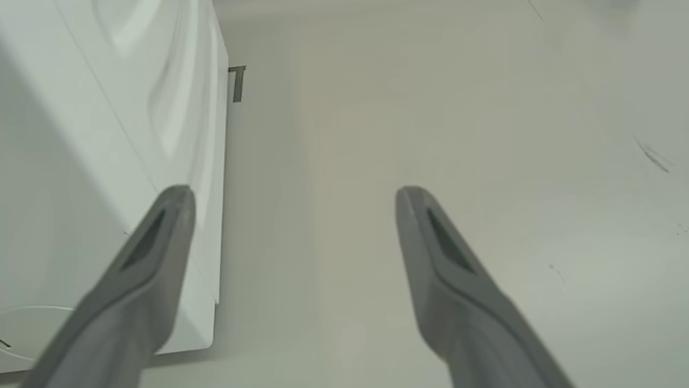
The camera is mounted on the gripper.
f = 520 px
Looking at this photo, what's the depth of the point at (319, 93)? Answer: 69.7 centimetres
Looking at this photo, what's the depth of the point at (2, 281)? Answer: 31.1 centimetres
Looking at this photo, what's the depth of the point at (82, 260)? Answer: 30.7 centimetres
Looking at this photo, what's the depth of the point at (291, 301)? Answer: 48.5 centimetres
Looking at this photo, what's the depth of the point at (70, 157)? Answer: 24.5 centimetres
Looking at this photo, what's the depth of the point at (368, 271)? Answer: 50.0 centimetres
